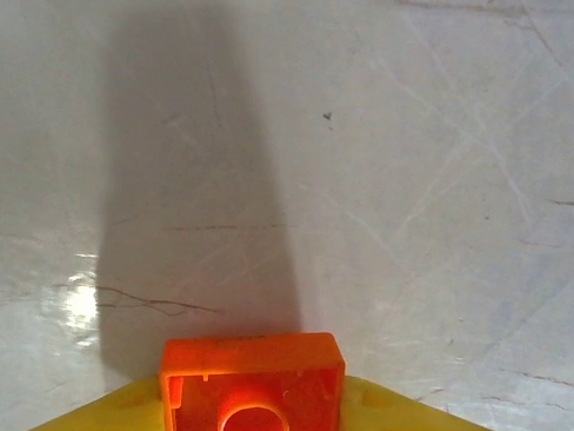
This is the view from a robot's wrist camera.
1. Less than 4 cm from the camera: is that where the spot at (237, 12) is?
no
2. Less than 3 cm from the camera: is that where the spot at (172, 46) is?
no
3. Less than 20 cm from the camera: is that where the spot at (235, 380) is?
yes
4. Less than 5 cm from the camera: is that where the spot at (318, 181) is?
no
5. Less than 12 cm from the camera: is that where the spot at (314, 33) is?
yes
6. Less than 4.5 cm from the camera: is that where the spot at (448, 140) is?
no
